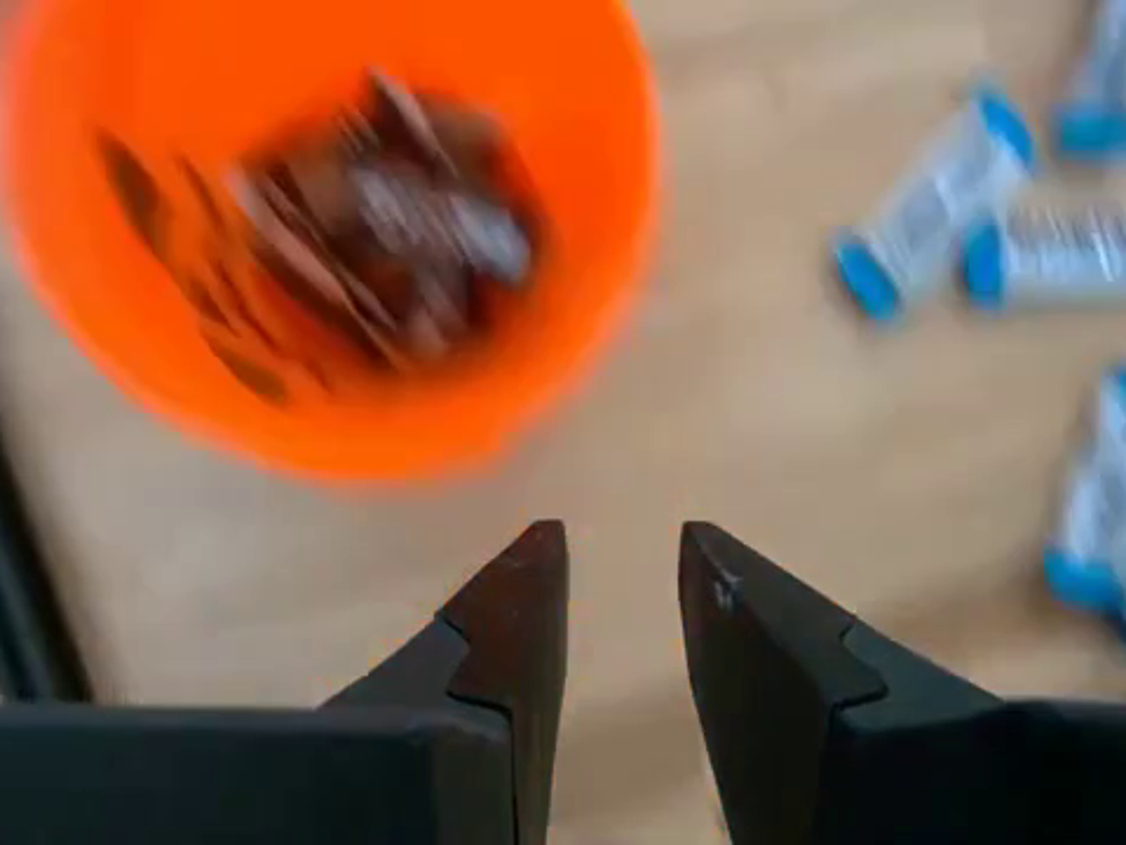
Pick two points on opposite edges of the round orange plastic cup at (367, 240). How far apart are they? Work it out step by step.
Actual span: about 13.9 cm
Endpoints: (22, 240), (648, 240)
Span in the image = 648 - 22 = 626 px
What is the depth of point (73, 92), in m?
0.181
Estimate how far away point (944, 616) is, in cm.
31.9
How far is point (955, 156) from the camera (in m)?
0.290
